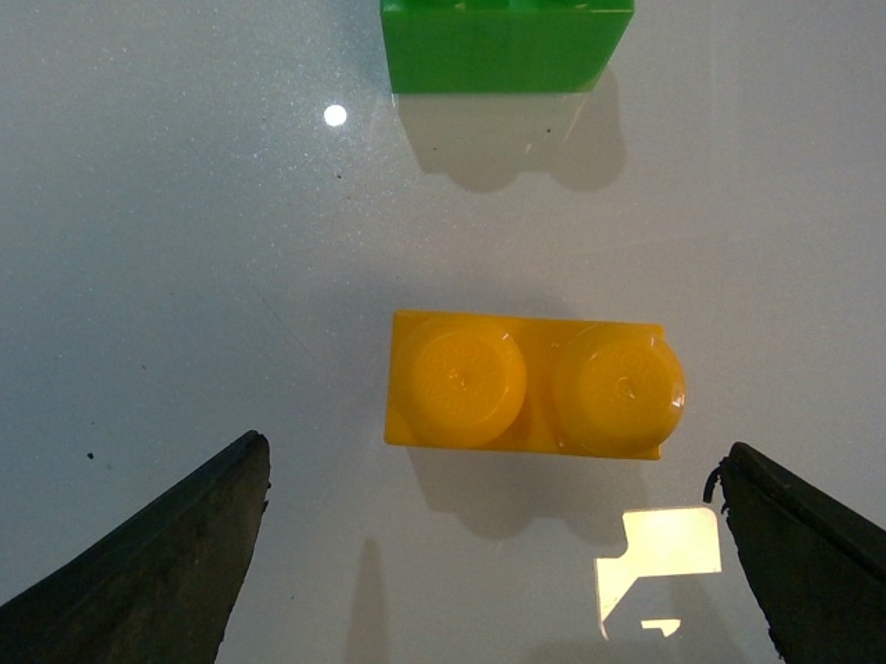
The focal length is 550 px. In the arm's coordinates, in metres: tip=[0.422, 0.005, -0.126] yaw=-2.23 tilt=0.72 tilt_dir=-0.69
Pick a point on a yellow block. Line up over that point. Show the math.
Yellow block: at (533, 385)
Going straight down, the gripper lands at: (489, 455)
Gap right in the image: about 0.010 m
Gap up in the image: about 0.014 m
Image right, in the arm's axes = (cos(yaw), sin(yaw)) = (cos(-2.23), sin(-2.23)) = (-0.612, -0.790)
Image up, in the arm's axes = (-sin(yaw), cos(yaw)) = (0.790, -0.612)
Move = gap right * image right + gap up * image up = 0.010 * (-0.612, -0.790) + 0.014 * (0.790, -0.612) = (0.005, -0.016) m
New position = tip + move = (0.422, 0.005) + (0.005, -0.016) = (0.427, -0.011) m
Distance to move = sqrt(0.005^2 + (-0.016)^2) = 0.017 m
Already lined up (within 0.02 m)? 0.017 < 0.02, so yes
